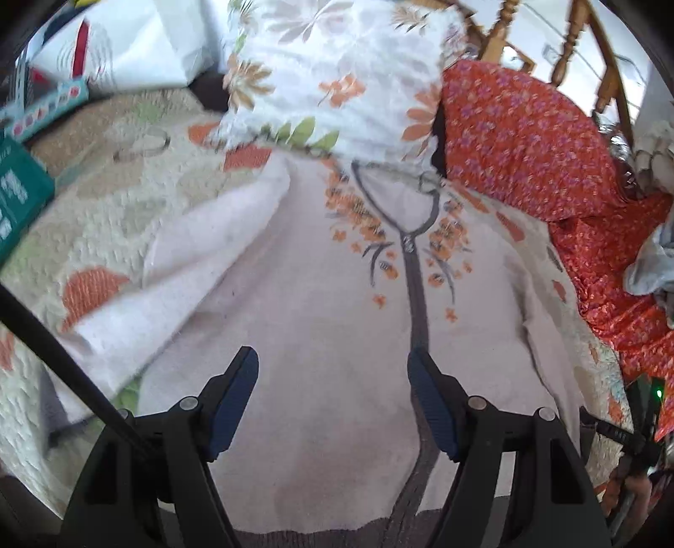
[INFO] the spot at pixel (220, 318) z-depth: 20.7 cm.
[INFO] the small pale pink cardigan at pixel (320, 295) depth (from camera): 25.6 cm.
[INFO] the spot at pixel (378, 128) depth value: 39.6 cm.
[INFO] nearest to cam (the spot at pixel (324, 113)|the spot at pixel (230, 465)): The spot at pixel (230, 465).
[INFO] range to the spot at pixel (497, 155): 49.1 cm.
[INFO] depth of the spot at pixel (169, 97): 41.5 cm.
